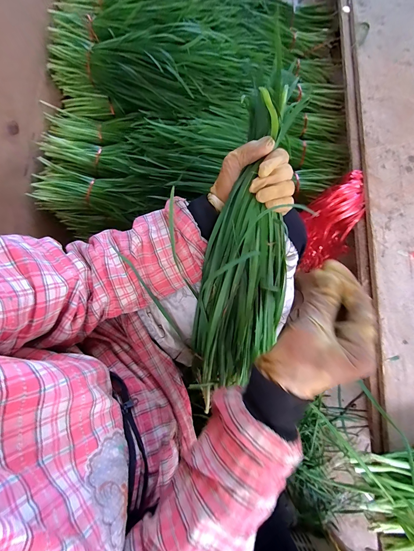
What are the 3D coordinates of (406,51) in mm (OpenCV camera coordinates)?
(388, -437, 501)

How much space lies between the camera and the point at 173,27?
0.553 metres

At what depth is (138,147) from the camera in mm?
594

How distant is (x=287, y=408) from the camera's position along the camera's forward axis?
212 millimetres

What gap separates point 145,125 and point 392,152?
0.493m

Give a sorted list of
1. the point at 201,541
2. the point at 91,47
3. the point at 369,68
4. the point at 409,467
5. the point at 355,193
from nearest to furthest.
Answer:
the point at 201,541
the point at 409,467
the point at 355,193
the point at 369,68
the point at 91,47

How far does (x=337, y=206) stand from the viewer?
45.0 centimetres

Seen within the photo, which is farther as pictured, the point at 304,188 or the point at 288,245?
the point at 304,188

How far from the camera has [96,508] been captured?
19.7 cm

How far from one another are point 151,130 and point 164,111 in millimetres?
56

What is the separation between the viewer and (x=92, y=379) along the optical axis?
0.238m

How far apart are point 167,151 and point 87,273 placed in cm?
38.7

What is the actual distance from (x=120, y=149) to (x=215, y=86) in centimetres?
25.5

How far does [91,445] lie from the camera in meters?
0.223

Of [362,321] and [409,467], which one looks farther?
[409,467]

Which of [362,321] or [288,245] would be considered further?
[288,245]

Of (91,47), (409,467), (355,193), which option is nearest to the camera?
(409,467)

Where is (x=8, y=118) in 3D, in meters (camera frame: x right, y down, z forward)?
(-0.406, -0.321, 0.528)

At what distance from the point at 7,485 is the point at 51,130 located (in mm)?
722

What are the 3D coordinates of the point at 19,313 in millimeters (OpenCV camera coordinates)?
(-156, 32, 214)

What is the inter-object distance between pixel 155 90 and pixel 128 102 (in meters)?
0.100

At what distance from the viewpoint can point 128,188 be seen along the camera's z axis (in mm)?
594

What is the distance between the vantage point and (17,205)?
21.91 inches
